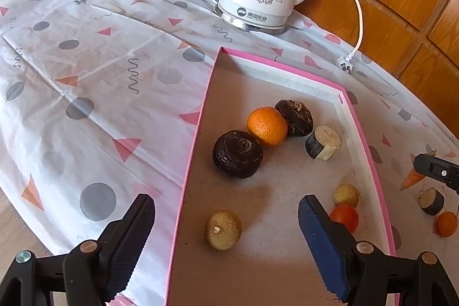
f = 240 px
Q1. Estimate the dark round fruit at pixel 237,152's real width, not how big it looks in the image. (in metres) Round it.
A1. about 0.04 m

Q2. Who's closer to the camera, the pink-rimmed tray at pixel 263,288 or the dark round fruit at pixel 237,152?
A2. the pink-rimmed tray

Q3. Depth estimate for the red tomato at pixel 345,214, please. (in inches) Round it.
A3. about 7 in

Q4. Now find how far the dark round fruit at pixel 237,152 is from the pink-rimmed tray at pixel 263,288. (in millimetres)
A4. about 108 mm

